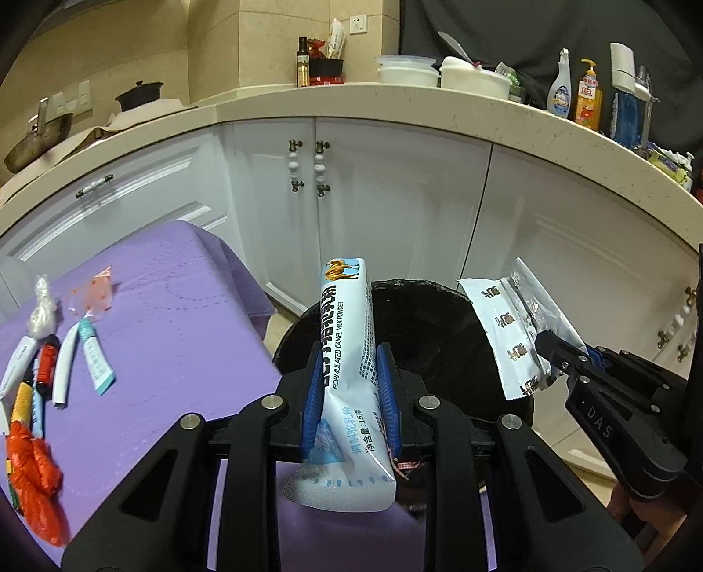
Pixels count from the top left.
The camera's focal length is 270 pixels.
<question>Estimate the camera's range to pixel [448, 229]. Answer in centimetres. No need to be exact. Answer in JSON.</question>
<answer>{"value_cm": 43}</answer>
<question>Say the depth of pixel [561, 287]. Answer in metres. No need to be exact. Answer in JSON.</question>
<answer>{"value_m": 0.33}</answer>
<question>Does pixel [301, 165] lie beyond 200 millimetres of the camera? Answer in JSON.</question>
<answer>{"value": true}</answer>
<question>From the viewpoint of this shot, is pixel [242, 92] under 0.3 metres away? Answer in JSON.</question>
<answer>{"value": false}</answer>
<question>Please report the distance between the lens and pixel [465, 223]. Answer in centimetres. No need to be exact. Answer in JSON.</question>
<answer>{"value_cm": 40}</answer>
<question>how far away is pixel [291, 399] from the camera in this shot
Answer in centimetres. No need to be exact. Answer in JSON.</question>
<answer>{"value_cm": 8}</answer>
